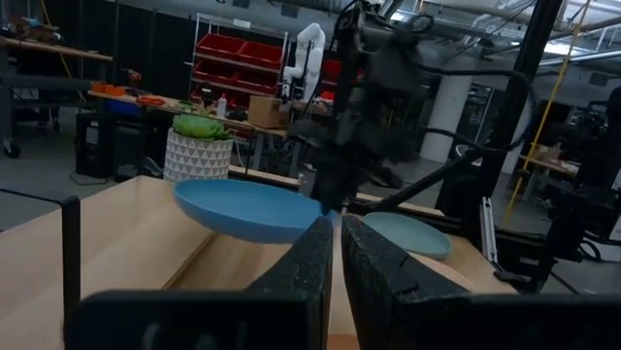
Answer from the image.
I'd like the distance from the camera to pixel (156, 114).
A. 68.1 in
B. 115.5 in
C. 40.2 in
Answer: B. 115.5 in
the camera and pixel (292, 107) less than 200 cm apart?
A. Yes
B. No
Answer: B. No
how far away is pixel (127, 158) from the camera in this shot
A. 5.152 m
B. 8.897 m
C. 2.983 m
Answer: C. 2.983 m
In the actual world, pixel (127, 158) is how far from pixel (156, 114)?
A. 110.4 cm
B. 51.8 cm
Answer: B. 51.8 cm
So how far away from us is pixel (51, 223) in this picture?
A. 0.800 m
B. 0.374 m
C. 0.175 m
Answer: B. 0.374 m
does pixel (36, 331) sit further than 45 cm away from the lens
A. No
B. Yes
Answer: A. No
